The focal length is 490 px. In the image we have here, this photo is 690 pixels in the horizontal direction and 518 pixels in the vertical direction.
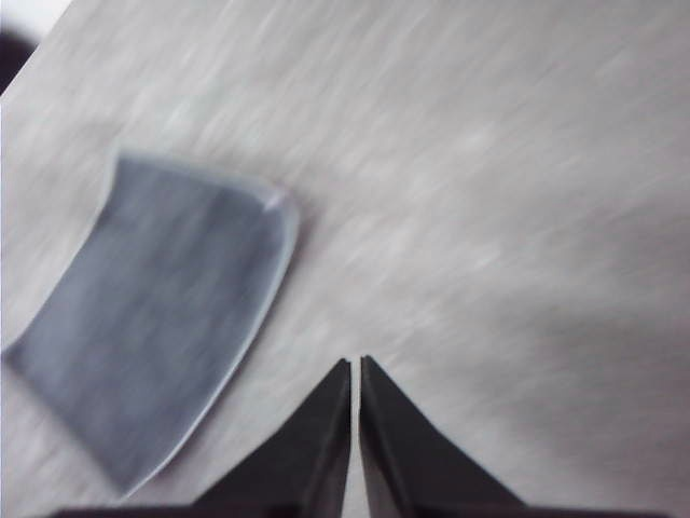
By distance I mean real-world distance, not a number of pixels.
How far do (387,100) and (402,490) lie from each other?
1.035 ft

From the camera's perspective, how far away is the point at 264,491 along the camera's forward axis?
70 millimetres

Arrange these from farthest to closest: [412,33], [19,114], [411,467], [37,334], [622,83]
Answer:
[19,114]
[37,334]
[412,33]
[622,83]
[411,467]

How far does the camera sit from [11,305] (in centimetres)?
46.0

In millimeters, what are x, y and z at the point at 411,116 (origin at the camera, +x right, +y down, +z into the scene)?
(39, -96, 333)

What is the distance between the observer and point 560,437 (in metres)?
0.21

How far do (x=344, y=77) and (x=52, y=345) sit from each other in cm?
32.0

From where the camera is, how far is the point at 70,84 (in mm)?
635

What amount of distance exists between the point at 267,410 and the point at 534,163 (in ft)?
0.68

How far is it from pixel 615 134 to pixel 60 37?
0.80m

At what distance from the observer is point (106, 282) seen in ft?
1.33

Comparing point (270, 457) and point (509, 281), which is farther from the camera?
point (509, 281)

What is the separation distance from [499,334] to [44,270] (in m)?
0.42

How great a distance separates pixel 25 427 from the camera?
373 mm

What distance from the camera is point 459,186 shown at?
290mm

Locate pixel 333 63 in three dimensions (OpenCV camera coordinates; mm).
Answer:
(-17, -158, 398)

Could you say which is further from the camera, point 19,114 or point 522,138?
point 19,114

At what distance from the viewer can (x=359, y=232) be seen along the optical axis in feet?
1.01

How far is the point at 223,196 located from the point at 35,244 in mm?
243

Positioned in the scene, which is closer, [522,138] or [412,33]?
[522,138]

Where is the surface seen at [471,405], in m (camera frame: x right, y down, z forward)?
(0.056, 0.070, 0.233)

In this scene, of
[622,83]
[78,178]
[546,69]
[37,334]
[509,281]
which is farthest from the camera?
[78,178]

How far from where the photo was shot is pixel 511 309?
9.60 inches
